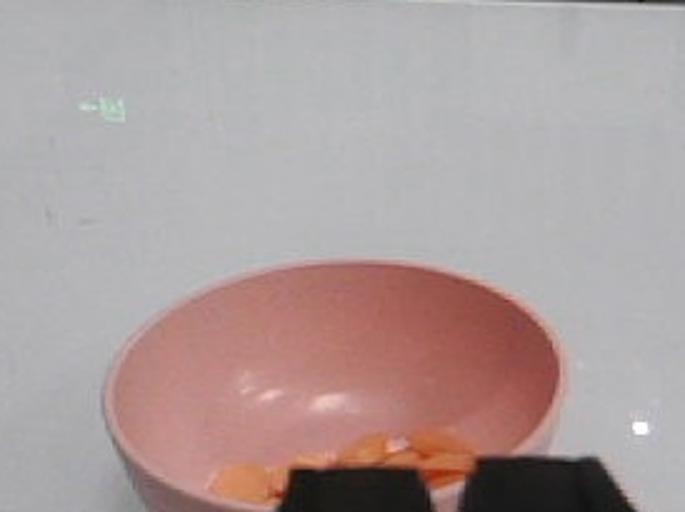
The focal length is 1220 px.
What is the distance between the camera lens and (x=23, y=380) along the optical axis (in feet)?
1.560

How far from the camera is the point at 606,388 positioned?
44.9cm

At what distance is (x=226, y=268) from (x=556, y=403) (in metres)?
0.231

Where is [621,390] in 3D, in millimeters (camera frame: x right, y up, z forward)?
(103, -50, 447)

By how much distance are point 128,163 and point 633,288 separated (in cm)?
28.1

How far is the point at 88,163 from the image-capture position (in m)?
0.655

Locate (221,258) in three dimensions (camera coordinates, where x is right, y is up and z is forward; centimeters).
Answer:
(-5.4, -0.1, 55.5)

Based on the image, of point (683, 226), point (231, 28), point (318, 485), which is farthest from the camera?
point (231, 28)

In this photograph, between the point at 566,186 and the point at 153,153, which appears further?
the point at 153,153

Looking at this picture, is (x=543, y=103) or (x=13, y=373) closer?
(x=13, y=373)

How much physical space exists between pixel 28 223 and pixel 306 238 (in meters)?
0.134

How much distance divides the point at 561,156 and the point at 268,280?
25.8cm

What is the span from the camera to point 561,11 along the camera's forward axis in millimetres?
864

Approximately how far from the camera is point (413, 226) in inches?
22.67

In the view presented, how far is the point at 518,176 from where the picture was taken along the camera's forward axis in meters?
0.618

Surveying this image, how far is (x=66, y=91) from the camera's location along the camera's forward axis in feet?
2.482

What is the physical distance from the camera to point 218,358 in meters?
0.421
